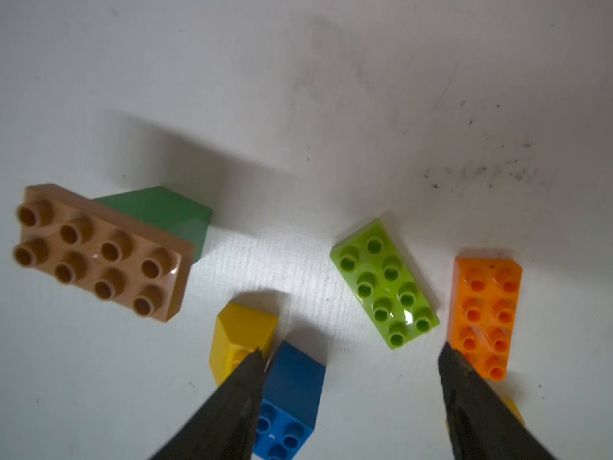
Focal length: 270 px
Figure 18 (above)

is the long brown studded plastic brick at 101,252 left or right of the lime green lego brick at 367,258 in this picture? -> left
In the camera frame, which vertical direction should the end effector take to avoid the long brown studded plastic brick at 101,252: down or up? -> down
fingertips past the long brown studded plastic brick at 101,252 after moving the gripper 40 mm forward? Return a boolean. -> true
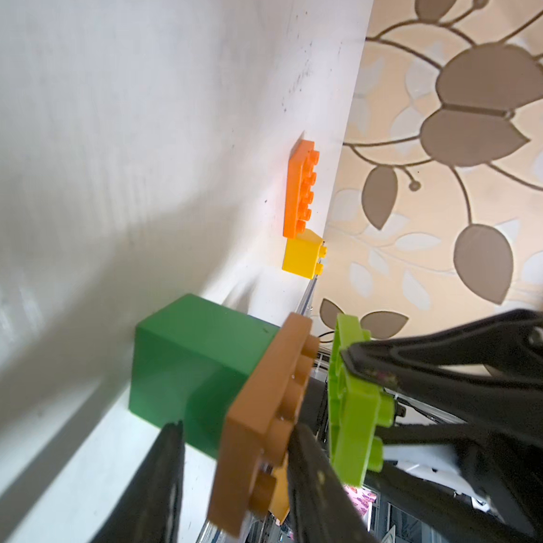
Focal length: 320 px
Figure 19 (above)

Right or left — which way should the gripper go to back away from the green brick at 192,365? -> right
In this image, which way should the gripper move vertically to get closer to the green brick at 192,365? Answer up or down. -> up
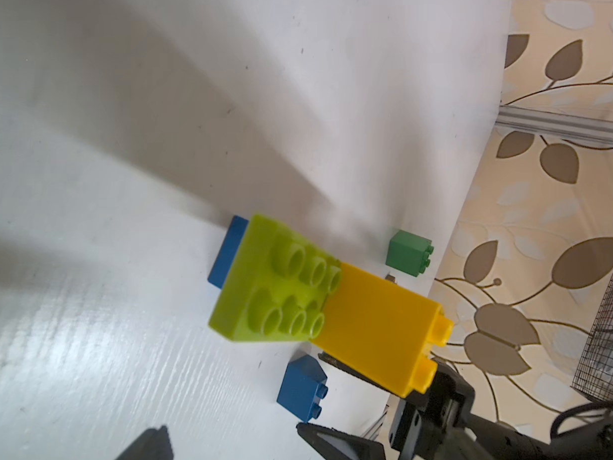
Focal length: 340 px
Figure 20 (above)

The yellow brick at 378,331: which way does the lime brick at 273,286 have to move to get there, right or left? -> right
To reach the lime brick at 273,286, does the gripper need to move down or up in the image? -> up
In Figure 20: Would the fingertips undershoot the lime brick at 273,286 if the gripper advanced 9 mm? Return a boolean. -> true
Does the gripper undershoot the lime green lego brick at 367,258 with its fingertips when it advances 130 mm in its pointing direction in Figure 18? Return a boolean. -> false
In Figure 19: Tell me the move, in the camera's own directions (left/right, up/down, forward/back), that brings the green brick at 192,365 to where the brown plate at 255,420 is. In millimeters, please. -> right: 17 mm / down: 5 mm / back: 22 mm
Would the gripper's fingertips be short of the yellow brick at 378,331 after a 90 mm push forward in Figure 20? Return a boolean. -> false
